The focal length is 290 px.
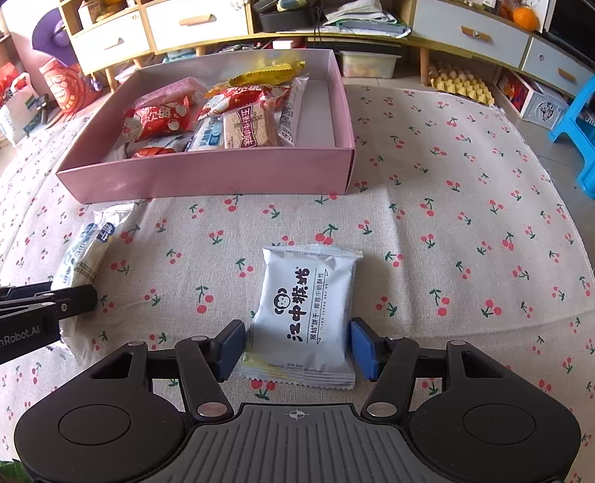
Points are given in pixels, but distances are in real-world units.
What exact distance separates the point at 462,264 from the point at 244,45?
102.9cm

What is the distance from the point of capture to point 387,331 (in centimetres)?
15.6

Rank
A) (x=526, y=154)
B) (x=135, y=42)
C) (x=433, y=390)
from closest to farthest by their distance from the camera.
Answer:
1. (x=433, y=390)
2. (x=526, y=154)
3. (x=135, y=42)

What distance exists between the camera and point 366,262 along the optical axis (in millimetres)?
182

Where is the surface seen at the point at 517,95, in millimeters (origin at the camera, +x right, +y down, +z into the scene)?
(928, -635, 840)

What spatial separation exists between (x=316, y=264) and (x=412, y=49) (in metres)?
1.111

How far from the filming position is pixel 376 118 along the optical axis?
0.266m

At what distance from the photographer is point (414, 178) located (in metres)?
0.221

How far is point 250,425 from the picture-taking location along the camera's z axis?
0.050m

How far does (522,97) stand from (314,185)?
1.241m

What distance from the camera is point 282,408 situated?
0.183 feet

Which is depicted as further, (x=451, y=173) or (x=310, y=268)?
(x=451, y=173)

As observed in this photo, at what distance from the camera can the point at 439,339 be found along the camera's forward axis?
150mm

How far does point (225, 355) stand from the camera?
0.095 m

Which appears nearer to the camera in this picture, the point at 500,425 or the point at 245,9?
the point at 500,425

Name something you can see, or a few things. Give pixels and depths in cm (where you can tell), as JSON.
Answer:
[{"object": "white biscuit pack", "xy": [305, 313], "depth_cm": 13.3}, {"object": "pink box", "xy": [204, 178], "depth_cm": 20.0}, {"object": "blue plastic stool", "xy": [587, 132]}]

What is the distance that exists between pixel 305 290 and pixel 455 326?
0.100m

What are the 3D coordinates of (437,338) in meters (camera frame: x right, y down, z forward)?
(0.084, 0.057, 0.151)
